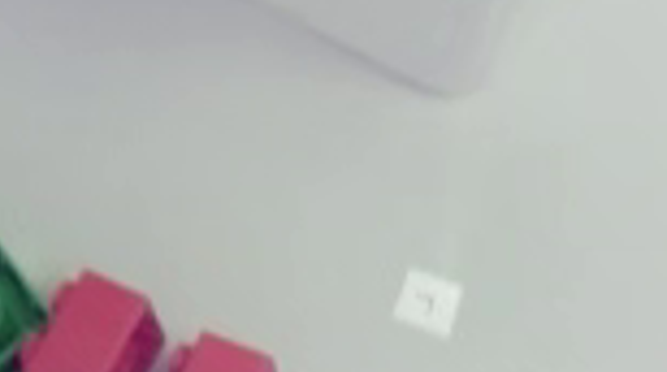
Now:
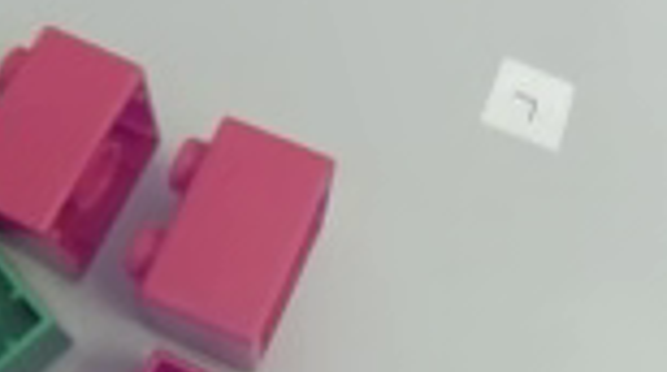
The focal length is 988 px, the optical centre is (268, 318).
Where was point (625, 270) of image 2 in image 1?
out of view
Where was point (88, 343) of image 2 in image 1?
out of view
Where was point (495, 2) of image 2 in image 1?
[403, 225]
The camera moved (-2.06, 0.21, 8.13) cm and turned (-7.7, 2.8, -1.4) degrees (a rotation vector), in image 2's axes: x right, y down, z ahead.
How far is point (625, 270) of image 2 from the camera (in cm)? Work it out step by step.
In image 1: out of view, so can't triangulate
Depth by eye ≈ 17.9 cm
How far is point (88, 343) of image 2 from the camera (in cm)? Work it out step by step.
In image 1: out of view, so can't triangulate
Depth by eye ≈ 17.5 cm
